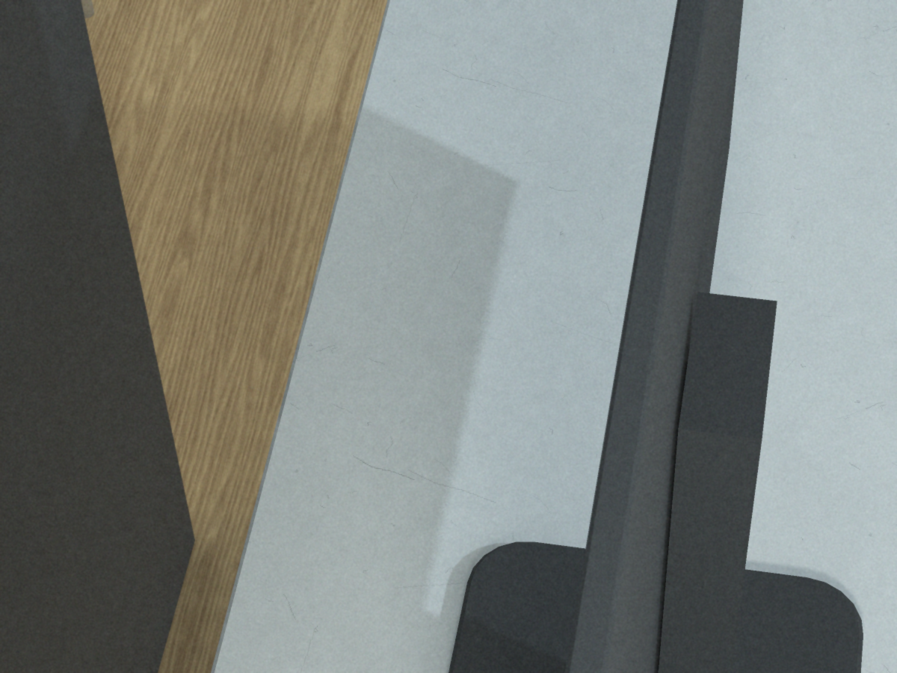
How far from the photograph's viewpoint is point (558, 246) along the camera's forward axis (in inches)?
42.49

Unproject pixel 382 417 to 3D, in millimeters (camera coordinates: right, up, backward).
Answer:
(-31, -38, -1014)

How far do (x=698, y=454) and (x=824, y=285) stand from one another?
0.415 m

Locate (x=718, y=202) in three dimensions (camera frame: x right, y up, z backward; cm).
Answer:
(11.2, 5.6, -90.4)

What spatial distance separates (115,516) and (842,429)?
2.357 feet

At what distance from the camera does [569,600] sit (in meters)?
0.935

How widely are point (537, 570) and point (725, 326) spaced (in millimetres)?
290

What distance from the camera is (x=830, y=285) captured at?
1.057 m

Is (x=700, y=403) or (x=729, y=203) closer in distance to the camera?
(x=700, y=403)

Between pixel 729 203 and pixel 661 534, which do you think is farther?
pixel 729 203

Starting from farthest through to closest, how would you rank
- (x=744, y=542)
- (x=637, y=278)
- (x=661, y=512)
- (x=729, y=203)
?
(x=729, y=203) > (x=744, y=542) > (x=661, y=512) > (x=637, y=278)

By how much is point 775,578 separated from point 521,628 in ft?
0.368

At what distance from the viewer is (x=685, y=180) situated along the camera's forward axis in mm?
523

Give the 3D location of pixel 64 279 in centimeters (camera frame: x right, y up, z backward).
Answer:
(-24.6, 3.7, -139.8)

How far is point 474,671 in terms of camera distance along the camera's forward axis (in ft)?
2.997

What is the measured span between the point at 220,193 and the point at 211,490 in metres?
0.351

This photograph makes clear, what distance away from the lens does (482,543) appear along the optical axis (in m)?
0.967

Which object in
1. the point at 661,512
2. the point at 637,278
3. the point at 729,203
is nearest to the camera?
the point at 637,278

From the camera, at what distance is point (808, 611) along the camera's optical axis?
927mm

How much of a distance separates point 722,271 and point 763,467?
0.393 ft

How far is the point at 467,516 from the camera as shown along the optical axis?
0.977 m

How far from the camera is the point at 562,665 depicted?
0.914 metres
